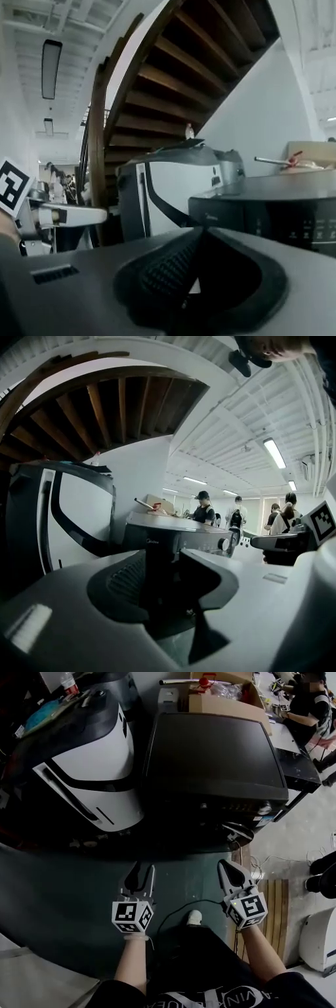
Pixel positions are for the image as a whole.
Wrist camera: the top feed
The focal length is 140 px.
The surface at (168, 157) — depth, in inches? 30.3in
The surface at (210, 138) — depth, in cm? 203.6cm
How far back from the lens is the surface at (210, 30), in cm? 100.8cm
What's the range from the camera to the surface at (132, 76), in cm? 111.4cm
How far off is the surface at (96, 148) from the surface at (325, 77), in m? 4.612m
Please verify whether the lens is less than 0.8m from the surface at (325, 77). no
